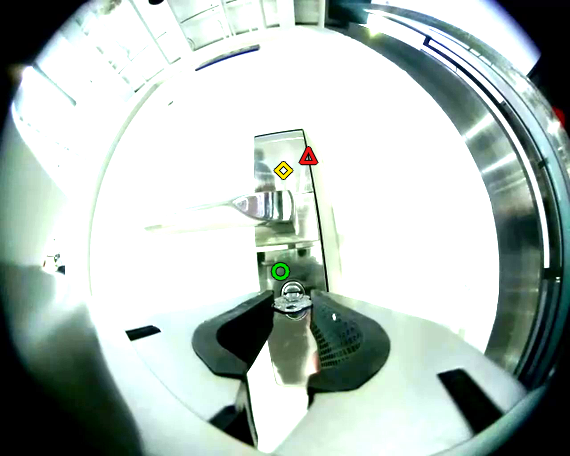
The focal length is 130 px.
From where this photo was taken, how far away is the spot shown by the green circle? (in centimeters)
11.8

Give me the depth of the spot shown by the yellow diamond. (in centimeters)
14.2

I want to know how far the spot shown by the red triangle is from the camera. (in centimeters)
14.4

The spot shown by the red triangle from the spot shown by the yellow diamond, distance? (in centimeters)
3.5

